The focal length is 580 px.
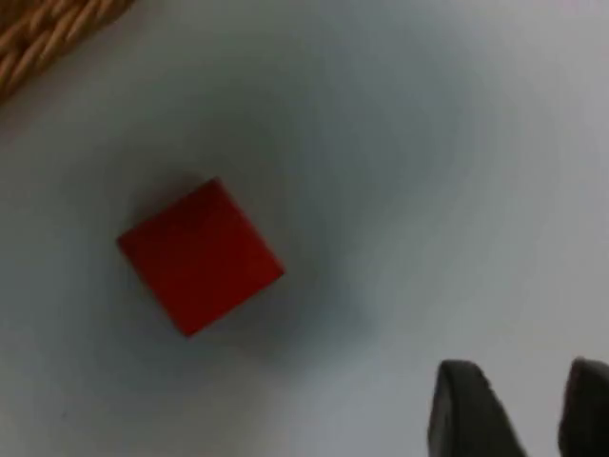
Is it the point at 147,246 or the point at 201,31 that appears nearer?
the point at 147,246

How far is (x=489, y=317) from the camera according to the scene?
291 mm

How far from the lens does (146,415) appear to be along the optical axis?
272 mm

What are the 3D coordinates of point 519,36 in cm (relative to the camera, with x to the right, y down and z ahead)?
(11.3, -10.9, 30.6)

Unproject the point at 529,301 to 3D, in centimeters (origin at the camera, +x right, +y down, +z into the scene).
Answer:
(11.3, 2.8, 29.3)

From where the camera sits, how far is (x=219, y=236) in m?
0.234

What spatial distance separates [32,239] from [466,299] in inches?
8.30

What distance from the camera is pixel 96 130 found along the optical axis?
281 mm

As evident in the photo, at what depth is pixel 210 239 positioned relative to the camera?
233 mm

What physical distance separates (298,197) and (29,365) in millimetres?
147

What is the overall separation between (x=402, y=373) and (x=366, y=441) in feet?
0.119

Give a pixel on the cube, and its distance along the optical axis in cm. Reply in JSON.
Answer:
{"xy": [201, 255], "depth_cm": 23.2}

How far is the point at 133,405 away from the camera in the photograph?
10.70 inches

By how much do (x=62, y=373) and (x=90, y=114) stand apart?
0.123 meters

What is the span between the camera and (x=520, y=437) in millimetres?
287

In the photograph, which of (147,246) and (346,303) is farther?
(346,303)

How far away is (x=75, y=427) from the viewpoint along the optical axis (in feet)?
0.882
